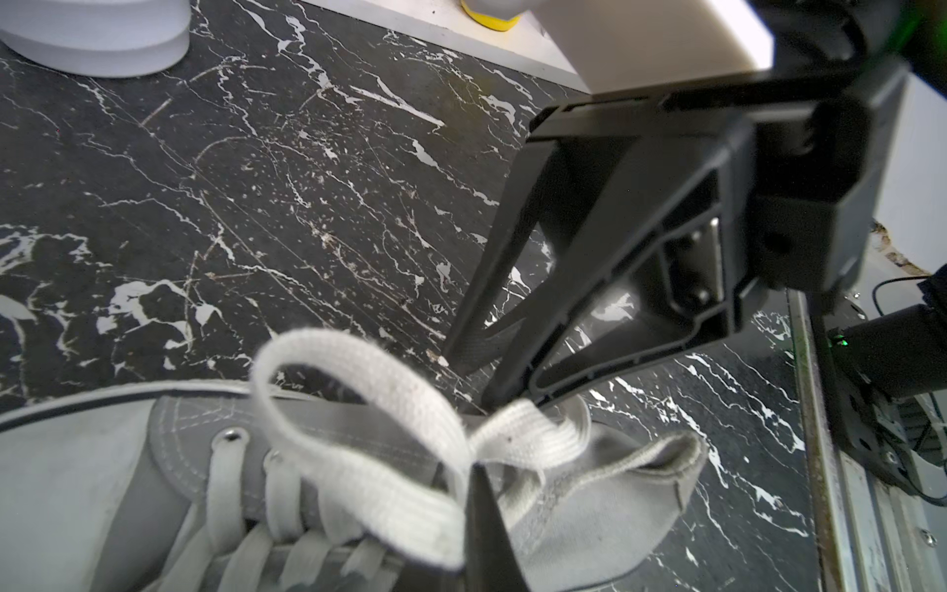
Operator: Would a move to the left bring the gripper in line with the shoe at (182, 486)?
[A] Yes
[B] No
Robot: A
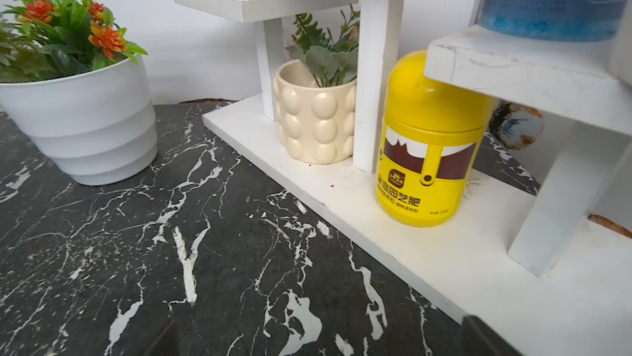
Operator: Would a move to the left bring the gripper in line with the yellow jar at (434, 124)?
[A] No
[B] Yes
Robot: A
